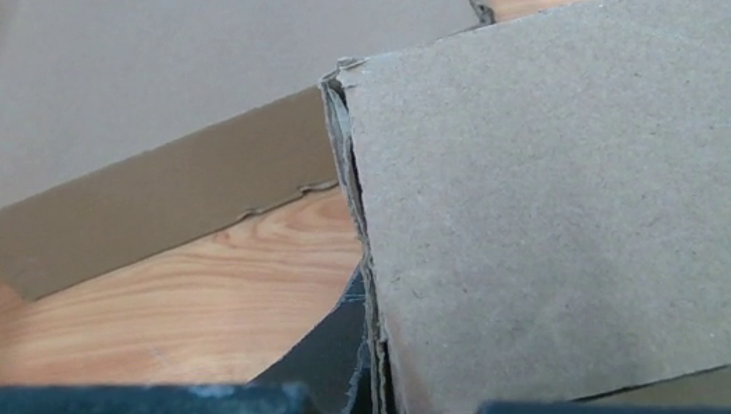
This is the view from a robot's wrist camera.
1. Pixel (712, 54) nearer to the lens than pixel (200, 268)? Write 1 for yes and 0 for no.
1
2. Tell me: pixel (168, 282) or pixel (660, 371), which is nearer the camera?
pixel (660, 371)
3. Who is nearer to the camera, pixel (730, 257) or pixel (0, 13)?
pixel (730, 257)
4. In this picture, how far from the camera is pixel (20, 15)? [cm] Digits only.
33.0
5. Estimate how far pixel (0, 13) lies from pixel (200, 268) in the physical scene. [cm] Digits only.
18.2
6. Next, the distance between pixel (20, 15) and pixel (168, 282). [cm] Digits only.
16.7
